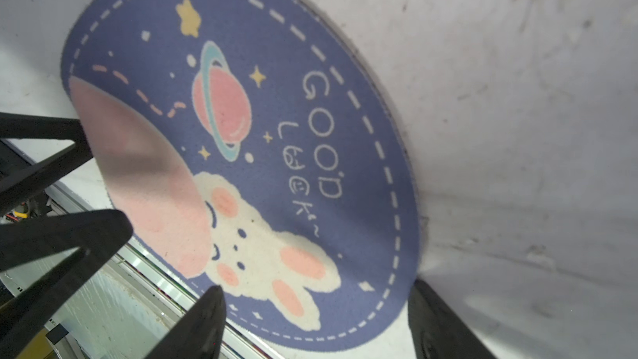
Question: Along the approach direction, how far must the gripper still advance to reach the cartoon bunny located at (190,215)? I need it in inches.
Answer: 2.0 in

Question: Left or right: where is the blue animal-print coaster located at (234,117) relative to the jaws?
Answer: left

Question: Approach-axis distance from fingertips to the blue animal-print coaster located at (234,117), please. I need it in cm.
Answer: 3.0 cm

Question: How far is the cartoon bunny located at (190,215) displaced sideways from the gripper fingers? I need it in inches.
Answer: 2.7 in left

